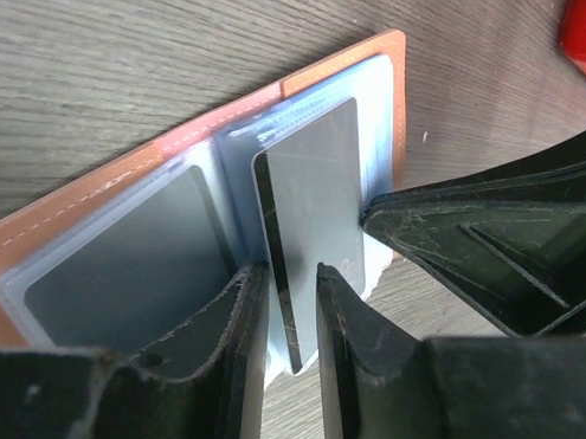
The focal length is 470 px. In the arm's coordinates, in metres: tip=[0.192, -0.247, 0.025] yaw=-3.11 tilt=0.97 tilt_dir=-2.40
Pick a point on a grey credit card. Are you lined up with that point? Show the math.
Grey credit card: pixel (308, 172)
Spot straight below the gripper: (285, 274)
Error right in the image ≈ 0.008 m
Error up in the image ≈ 0.032 m
Image right, in the arm's axes = (cos(yaw), sin(yaw)) = (cos(-3.11), sin(-3.11)) = (-1.000, -0.032)
Image up, in the arm's axes = (-sin(yaw), cos(yaw)) = (0.032, -1.000)
Move = error right × image right + error up × image up = 0.008 × (-1.000, -0.032) + 0.032 × (0.032, -1.000) = (-0.007, -0.032) m
Goal = tip + move = (0.192, -0.247) + (-0.007, -0.032) = (0.185, -0.279) m
Length of the move = √((-0.007)² + (-0.032)²) = 0.033 m
Lined up (within 0.02 m)? 0.033 ≥ 0.02, so no
